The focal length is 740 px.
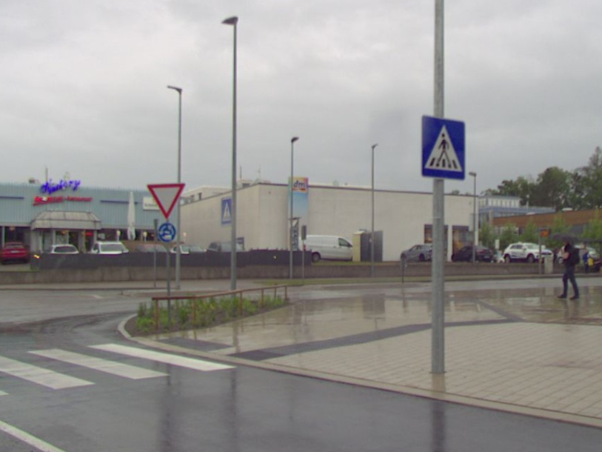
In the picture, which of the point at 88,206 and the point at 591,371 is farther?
the point at 88,206

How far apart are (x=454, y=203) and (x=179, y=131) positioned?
43632 mm

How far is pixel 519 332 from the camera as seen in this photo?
11.7 metres

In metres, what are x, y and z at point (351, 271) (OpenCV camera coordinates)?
(3.16, 2.76, 46.05)

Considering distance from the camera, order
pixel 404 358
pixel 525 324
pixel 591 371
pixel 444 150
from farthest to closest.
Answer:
pixel 525 324 > pixel 404 358 > pixel 444 150 > pixel 591 371

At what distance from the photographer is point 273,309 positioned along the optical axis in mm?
20410

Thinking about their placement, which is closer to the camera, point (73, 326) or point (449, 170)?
point (449, 170)

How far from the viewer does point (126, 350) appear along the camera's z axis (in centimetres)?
1179

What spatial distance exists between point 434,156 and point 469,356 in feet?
8.40

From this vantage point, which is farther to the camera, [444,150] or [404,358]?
[404,358]

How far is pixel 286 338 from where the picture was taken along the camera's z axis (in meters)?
12.6

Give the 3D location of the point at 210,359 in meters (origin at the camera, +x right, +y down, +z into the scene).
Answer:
(-1.32, 1.90, 10.84)

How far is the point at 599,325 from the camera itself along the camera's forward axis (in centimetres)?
1204

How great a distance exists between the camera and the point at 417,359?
9825 millimetres

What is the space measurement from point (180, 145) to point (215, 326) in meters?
16.9

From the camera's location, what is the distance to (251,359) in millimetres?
10629

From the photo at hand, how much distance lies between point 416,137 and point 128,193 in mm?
55097

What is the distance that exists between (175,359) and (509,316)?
673cm

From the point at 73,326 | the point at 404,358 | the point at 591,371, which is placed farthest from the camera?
the point at 73,326

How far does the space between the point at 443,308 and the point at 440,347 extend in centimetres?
664

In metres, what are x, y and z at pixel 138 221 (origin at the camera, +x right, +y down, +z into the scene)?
(-13.49, -0.34, 62.06)

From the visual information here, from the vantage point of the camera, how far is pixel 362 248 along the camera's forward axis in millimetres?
50281

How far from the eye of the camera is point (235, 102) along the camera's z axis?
69.4 feet
